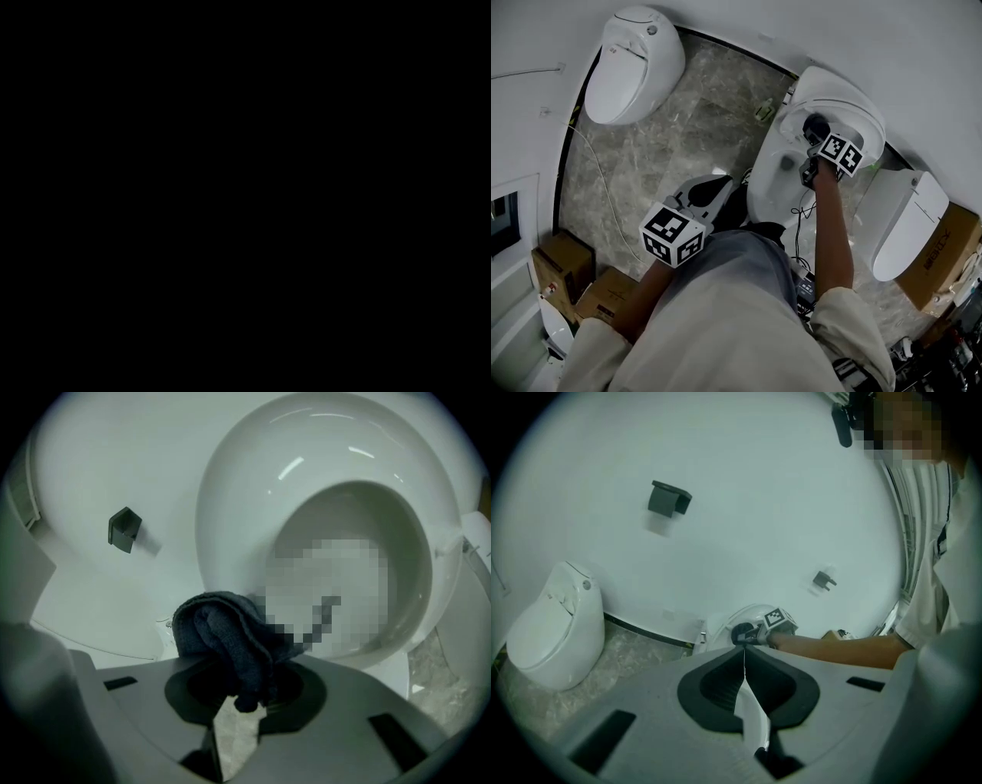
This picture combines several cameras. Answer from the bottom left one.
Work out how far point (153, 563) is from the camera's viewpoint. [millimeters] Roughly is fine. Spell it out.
Five hundred ninety-one millimetres
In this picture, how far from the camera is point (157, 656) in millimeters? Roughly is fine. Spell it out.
One thousand one hundred twenty-one millimetres
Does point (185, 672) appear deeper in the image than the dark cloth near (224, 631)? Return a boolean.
False
